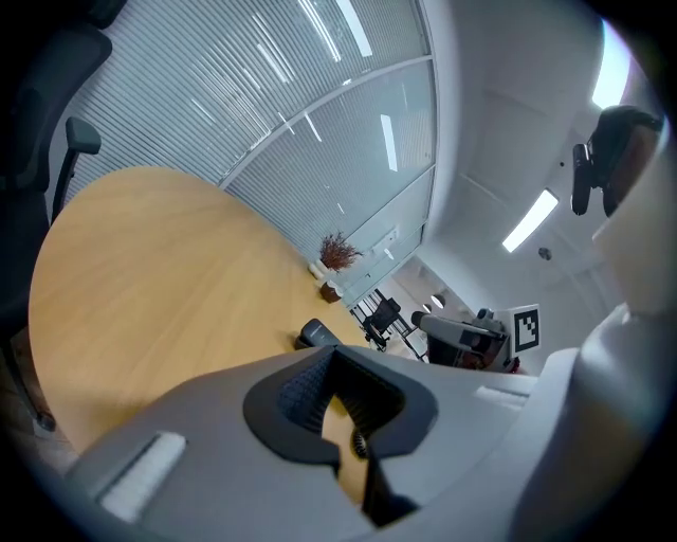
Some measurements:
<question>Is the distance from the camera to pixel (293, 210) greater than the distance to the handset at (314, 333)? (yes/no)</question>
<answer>yes</answer>
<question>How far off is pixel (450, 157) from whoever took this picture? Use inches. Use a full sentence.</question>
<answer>Relative to the camera, pixel (450, 157) sits at a depth of 57.0 inches.</answer>
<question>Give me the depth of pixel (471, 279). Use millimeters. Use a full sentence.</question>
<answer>The distance from the camera to pixel (471, 279) is 2682 millimeters.</answer>
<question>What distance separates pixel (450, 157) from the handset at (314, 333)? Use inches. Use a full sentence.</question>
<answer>The 3D distance between pixel (450, 157) and the handset at (314, 333) comes to 92.9 inches.</answer>
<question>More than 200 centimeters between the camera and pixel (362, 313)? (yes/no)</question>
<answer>yes</answer>
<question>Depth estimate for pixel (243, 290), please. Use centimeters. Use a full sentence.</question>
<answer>Pixel (243, 290) has a depth from the camera of 27.9 centimeters.</answer>
